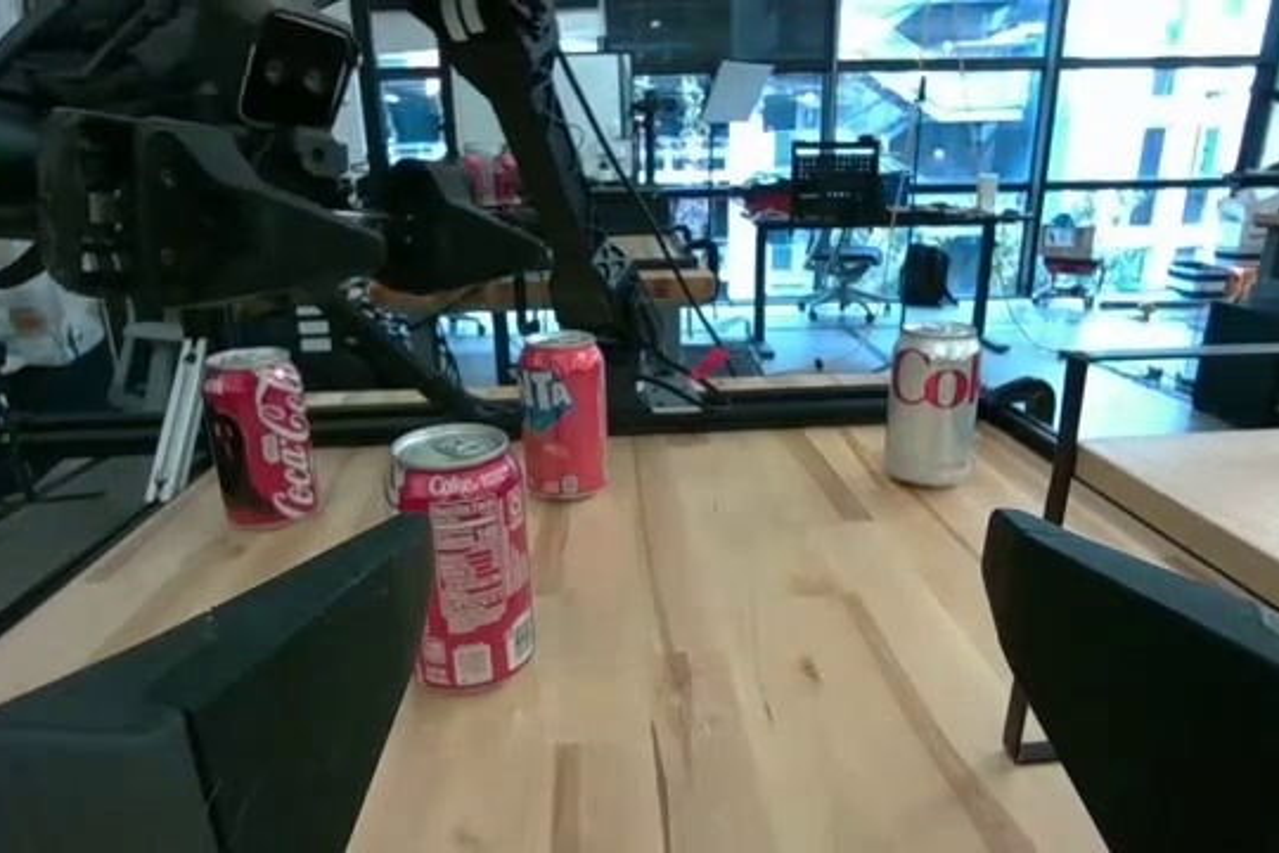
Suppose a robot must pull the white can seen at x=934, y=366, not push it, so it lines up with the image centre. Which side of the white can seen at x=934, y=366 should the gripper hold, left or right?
left

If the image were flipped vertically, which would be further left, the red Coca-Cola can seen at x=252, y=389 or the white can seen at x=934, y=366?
the red Coca-Cola can

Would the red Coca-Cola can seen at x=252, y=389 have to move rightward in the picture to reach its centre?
yes

